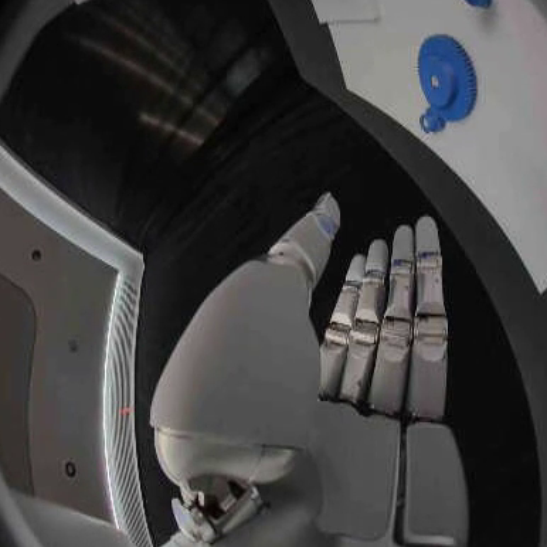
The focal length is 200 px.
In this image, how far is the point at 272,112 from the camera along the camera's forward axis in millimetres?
1243

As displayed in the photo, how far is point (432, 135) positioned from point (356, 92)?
18.2 centimetres

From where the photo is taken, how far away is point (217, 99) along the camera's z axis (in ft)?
3.495

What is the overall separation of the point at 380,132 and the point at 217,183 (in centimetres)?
126.1

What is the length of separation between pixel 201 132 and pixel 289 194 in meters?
0.816

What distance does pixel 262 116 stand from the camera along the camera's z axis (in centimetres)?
125.0

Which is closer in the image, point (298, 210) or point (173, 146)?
point (298, 210)

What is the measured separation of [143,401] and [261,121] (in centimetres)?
179.0

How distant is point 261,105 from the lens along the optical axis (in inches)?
46.67

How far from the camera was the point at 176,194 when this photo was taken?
1.445m

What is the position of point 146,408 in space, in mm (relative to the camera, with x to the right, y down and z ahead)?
(-871, 696, 1009)

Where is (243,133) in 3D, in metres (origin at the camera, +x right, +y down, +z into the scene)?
(-0.245, -0.834, 1.299)

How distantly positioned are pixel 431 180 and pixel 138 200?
5.794ft

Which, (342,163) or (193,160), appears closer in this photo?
(342,163)

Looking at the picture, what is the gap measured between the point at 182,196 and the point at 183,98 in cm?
64.4

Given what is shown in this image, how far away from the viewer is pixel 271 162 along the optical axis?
3.540 ft

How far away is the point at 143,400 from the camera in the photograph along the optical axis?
41.26 inches

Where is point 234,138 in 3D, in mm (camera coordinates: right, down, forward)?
(-307, -807, 1301)

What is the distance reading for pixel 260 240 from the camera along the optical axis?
3.002ft

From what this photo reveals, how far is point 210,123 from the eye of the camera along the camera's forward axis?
45.93 inches
